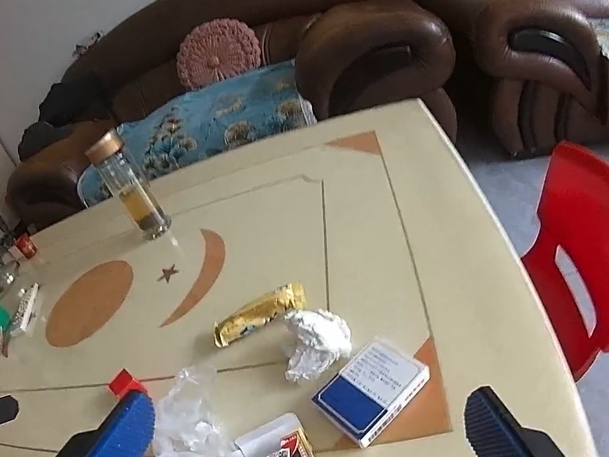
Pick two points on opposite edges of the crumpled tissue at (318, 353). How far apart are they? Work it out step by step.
Actual span ~ 6.4 cm
Opposite edges: (317, 310), (319, 377)
Span in pixels = sqrt((319 - 317)**2 + (377 - 310)**2) = 67 px
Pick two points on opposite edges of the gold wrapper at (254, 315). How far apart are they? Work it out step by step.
Actual span ~ 11.0 cm
Opposite edges: (213, 336), (304, 290)
Span in pixels = sqrt((304 - 213)**2 + (336 - 290)**2) = 102 px
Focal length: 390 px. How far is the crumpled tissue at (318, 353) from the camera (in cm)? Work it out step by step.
Distance = focal length * actual span / span in pixels = 390 * 6.4 / 67 = 37.3 cm
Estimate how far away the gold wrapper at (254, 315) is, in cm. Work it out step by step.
Distance = focal length * actual span / span in pixels = 390 * 11.0 / 102 = 42.1 cm
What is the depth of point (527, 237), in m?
0.991
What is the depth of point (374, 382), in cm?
31.8
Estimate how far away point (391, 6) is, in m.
1.040
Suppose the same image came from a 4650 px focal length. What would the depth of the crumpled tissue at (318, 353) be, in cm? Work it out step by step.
Distance = focal length * actual span / span in pixels = 4650 * 6.4 / 67 = 444.2 cm
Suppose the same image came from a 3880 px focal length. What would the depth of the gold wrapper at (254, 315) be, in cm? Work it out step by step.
Distance = focal length * actual span / span in pixels = 3880 * 11.0 / 102 = 418.4 cm
